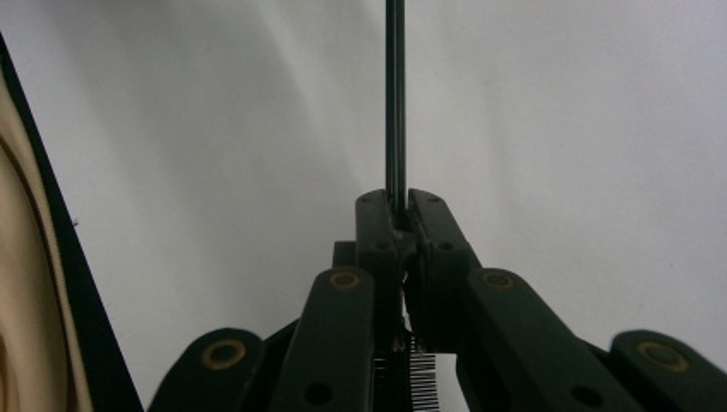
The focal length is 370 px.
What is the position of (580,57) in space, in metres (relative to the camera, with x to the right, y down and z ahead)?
(0.098, -0.067, 0.167)

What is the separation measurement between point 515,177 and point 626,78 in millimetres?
65

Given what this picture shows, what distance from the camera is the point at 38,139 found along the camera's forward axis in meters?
0.200

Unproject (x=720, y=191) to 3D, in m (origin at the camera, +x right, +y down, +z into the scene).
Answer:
(0.154, -0.006, 0.159)

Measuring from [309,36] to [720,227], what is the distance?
203 millimetres

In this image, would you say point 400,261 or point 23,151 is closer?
point 400,261

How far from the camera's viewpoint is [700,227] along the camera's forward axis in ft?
0.525

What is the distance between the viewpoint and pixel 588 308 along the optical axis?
165 mm

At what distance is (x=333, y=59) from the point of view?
180 millimetres

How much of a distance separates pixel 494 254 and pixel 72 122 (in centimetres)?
22.4

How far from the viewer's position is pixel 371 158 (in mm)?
177

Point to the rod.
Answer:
(395, 103)

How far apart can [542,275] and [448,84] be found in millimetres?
97

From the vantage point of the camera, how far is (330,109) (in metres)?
0.180

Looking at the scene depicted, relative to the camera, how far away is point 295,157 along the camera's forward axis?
0.182 m

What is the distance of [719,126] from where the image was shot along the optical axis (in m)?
0.160

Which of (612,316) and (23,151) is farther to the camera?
(23,151)

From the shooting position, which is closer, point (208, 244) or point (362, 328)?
point (362, 328)
